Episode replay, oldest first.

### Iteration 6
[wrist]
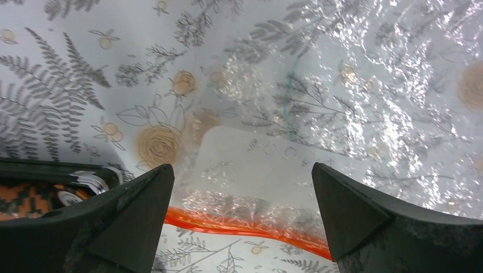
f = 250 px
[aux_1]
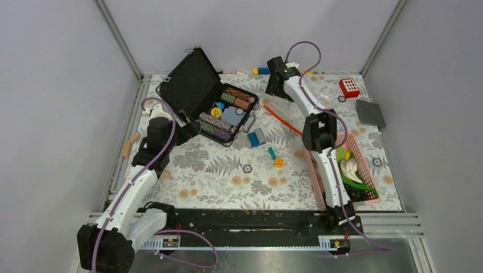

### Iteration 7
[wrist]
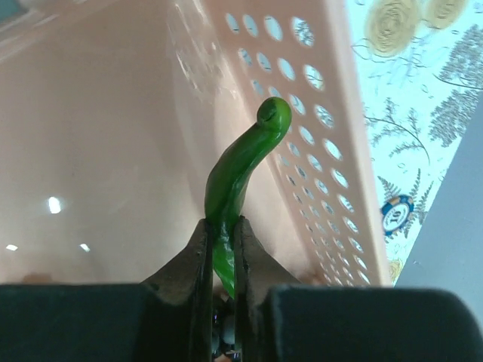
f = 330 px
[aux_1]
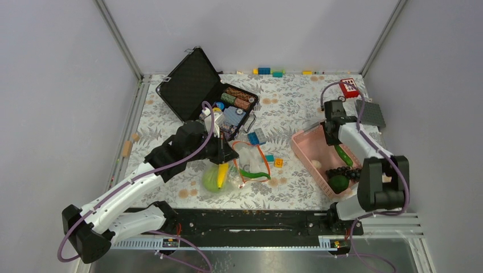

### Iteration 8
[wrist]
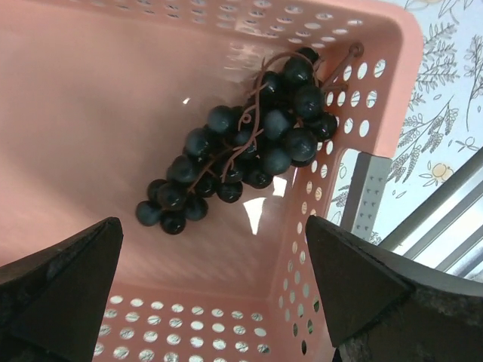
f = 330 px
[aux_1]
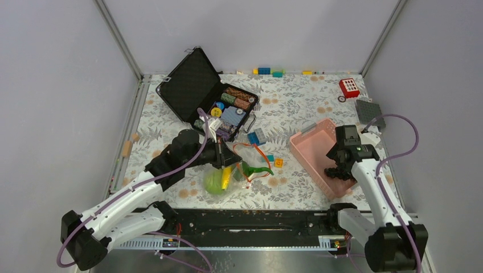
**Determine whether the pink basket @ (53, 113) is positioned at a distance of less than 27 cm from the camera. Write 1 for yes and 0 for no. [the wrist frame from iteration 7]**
1

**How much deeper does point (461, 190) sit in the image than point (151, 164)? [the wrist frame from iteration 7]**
about 14.4 cm

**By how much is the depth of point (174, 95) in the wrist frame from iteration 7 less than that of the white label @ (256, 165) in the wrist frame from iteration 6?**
5.1 cm

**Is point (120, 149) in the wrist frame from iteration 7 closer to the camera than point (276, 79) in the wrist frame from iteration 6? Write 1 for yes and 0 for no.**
1

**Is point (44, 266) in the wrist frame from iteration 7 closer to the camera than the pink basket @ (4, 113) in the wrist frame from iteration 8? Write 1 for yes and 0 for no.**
1

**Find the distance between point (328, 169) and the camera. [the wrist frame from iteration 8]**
about 20.1 cm

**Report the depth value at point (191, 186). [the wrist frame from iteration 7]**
about 18.3 cm

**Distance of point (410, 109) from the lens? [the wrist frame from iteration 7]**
about 23.2 cm

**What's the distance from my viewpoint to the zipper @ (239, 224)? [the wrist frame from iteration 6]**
about 21.7 cm

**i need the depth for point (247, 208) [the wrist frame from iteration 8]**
about 24.5 cm

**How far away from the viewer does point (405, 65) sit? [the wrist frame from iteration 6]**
about 18.6 cm

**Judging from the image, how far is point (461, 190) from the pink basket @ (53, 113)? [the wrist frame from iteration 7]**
about 33.6 cm

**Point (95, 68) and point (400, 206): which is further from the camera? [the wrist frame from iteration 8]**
point (400, 206)

